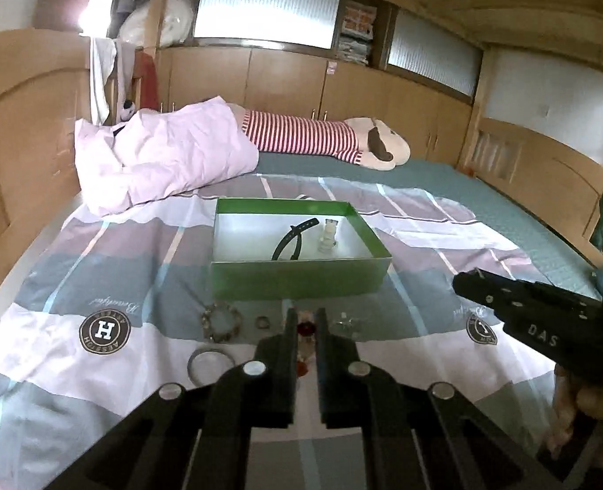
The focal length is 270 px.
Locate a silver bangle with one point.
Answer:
(209, 364)

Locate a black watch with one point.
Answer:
(293, 241)

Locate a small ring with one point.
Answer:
(262, 322)

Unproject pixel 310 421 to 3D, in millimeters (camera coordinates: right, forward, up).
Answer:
(9, 252, -192)

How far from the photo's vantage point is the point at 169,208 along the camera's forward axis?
1.918 feet

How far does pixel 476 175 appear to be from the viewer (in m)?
1.50

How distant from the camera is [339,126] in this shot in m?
1.17

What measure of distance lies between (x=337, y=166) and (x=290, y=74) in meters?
0.57

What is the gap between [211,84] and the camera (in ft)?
3.59

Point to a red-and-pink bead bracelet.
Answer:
[307,330]

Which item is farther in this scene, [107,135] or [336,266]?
[107,135]

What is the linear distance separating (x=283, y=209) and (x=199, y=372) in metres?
0.36

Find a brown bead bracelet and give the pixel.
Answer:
[221,322]

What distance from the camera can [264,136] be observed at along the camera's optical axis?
3.481 ft

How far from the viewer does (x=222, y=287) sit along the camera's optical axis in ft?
1.22

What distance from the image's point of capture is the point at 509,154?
1215 millimetres

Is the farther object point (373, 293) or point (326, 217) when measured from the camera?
point (326, 217)

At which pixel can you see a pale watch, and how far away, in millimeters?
[329, 236], 505 millimeters

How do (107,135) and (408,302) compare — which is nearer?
(408,302)

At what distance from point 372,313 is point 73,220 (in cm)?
67.2

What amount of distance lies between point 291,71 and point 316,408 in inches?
53.51

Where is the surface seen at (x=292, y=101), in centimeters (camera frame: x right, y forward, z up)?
(-4.5, 123.4, 71.7)

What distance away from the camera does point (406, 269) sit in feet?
1.67
